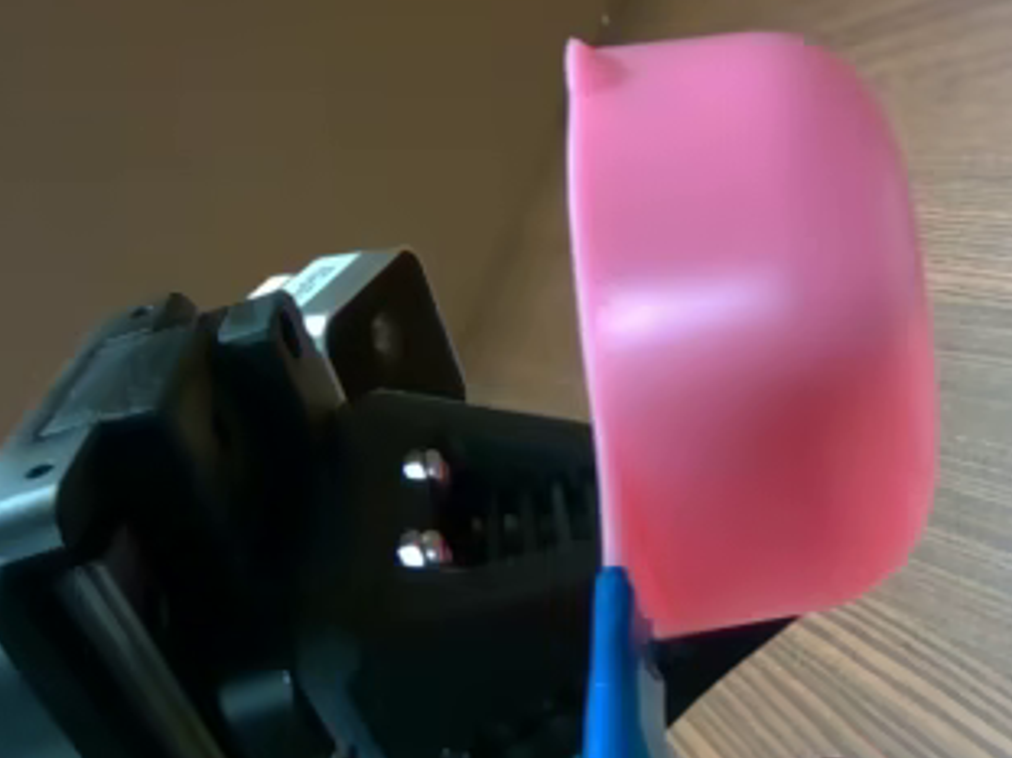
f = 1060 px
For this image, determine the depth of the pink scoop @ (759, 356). 10.1 cm
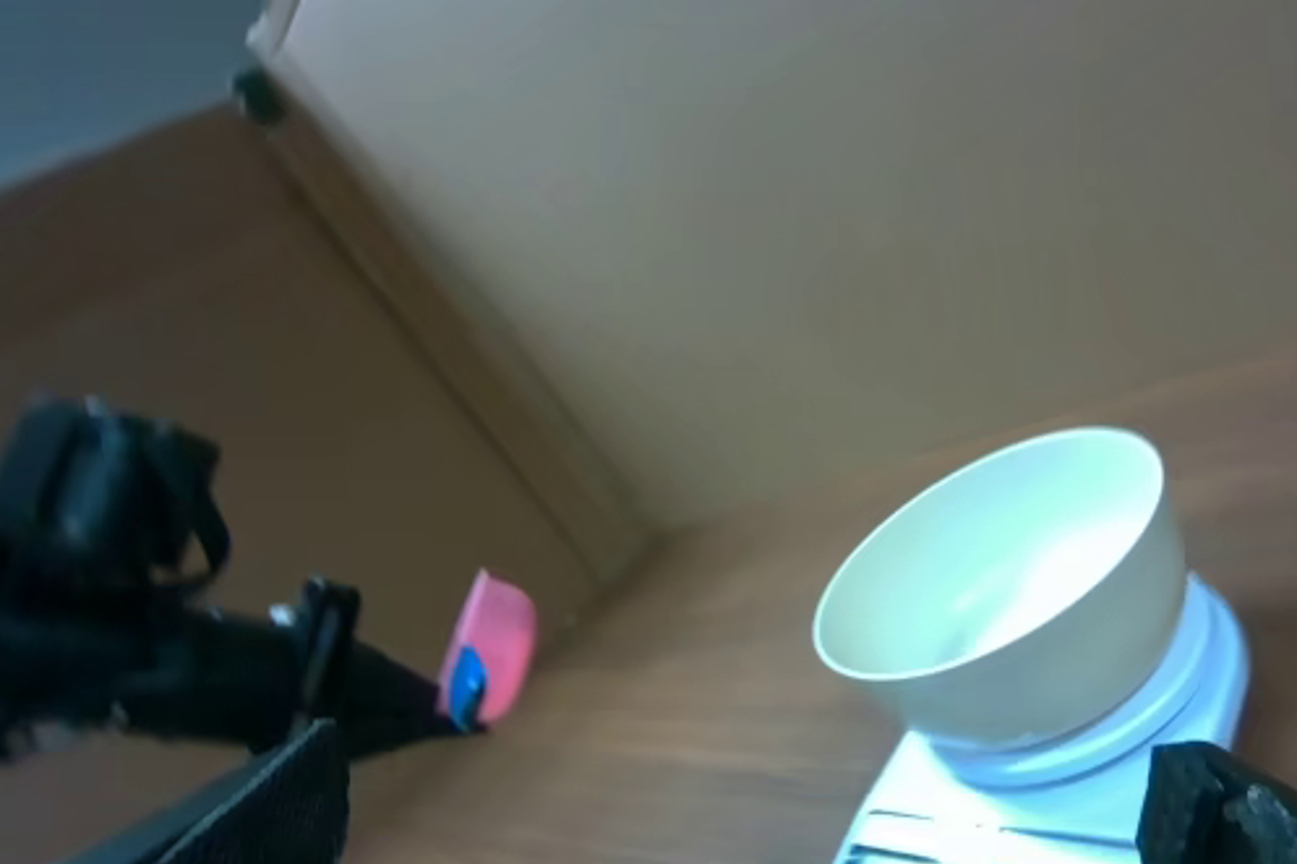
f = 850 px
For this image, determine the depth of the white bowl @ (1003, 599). 43.5 cm
